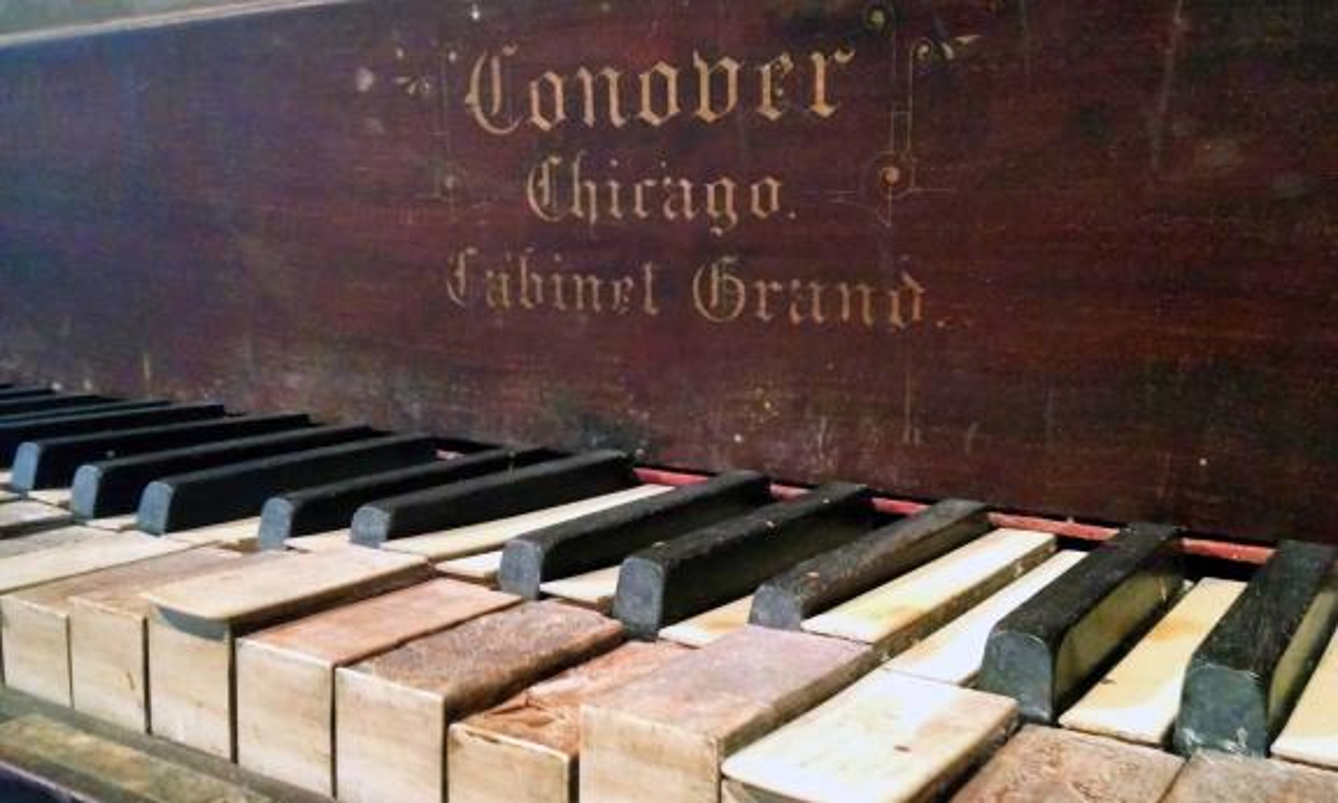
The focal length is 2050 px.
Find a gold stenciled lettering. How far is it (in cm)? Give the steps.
Pixel: (648, 91)
Opposite edges: (466, 101), (834, 82)
Apparent size = √((834 - 466)² + (101 - 82)²) = 368 px
Physical size ≈ 9.9 cm
Distance = focal length × physical size / apparent size = 2050 × 9.9 / 368 = 55.1 cm
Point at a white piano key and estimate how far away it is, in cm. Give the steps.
Pixel: (513, 527)
Opposite edges: (382, 548), (669, 487)
Apparent size = √((669 - 382)² + (548 - 487)²) = 293 px
Physical size ≈ 7.0 cm
Distance = focal length × physical size / apparent size = 2050 × 7.0 / 293 = 49.0 cm
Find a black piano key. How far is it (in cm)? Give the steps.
Pixel: (152, 466)
Opposite edges: (73, 494), (378, 431)
Apparent size = √((378 - 73)² + (494 - 431)²) = 311 px
Physical size ≈ 8.1 cm
Distance = focal length × physical size / apparent size = 2050 × 8.1 / 311 = 53.4 cm
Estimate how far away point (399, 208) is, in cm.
60.9
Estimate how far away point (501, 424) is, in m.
0.60
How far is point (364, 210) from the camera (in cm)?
61.8
